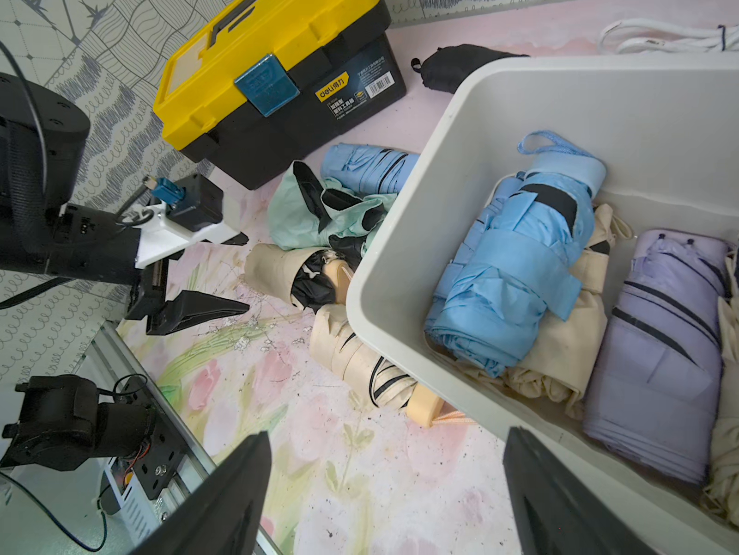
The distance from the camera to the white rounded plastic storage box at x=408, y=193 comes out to 216 millimeters.
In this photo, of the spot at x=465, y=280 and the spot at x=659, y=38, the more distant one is the spot at x=659, y=38.
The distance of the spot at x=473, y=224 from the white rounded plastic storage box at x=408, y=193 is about 105 millimeters.
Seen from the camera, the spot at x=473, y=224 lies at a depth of 292 millimeters.
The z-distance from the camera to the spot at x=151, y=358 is 548 millimeters.
